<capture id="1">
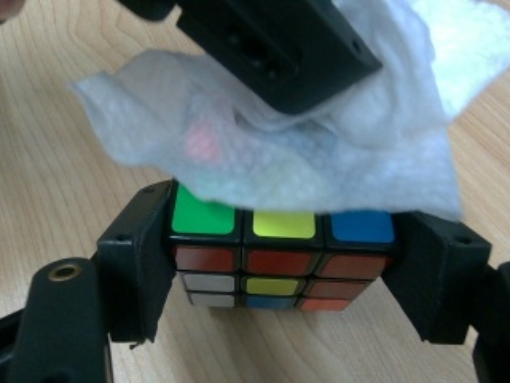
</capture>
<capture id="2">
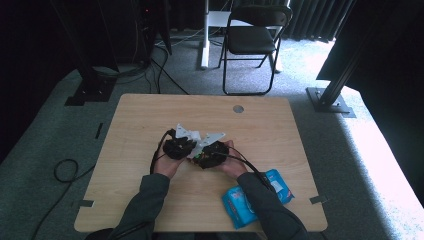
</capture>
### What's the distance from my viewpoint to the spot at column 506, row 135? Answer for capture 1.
200 millimetres.

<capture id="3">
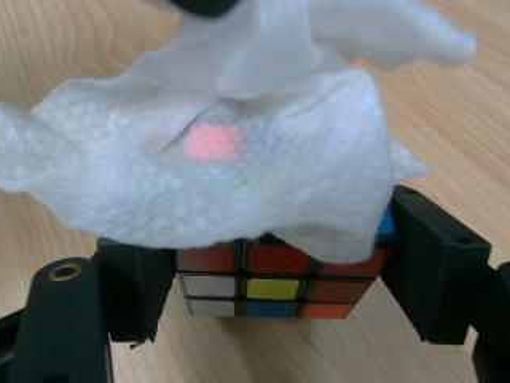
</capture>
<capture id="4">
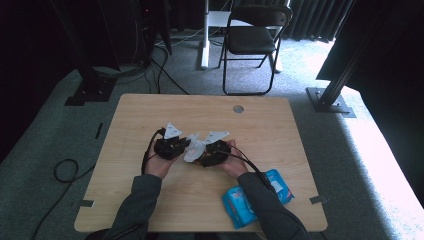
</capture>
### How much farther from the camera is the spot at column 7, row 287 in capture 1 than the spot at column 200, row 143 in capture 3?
59 millimetres.

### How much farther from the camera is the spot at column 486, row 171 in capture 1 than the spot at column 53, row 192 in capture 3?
116 millimetres.

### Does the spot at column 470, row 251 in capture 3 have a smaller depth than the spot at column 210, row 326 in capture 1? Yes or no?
Yes.

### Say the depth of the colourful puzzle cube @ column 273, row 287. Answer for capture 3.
93 millimetres.

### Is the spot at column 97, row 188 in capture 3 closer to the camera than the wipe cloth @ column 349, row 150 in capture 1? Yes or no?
Yes.

